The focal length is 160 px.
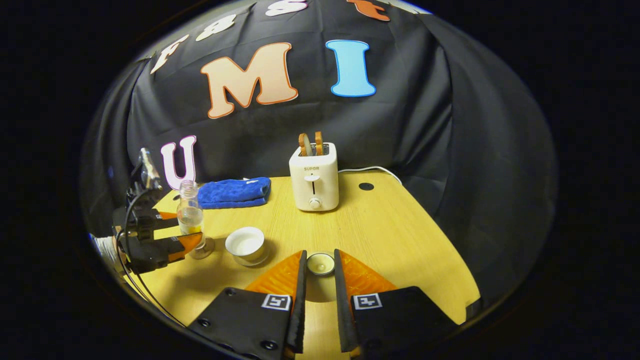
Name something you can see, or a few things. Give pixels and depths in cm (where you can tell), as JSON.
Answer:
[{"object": "teacup lid", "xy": [320, 263], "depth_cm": 12.9}, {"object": "clear coaster", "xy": [204, 248]}, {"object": "uncapped bottle", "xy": [190, 215]}, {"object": "wooden table", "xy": [400, 235], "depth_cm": 32.6}]

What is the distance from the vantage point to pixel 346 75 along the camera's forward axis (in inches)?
18.12

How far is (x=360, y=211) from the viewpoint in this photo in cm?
43.5

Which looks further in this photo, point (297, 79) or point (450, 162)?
point (450, 162)

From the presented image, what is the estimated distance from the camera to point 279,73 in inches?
17.83

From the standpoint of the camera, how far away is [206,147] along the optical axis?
60.0 cm

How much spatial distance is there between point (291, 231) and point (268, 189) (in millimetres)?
262

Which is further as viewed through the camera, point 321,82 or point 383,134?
point 383,134

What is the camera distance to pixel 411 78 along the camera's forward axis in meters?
0.418

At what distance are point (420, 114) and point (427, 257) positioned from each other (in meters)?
0.578

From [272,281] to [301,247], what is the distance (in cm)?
25.6

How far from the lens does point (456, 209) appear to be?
522 millimetres

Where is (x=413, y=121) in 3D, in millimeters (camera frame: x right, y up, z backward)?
(370, 286, -514)

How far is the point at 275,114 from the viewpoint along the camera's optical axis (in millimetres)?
558

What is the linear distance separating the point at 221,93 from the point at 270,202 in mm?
551

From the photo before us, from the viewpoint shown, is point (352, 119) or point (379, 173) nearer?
point (352, 119)

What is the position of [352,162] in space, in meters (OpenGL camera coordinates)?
(0.133, 0.104, -0.639)

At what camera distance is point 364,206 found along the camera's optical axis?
454 millimetres
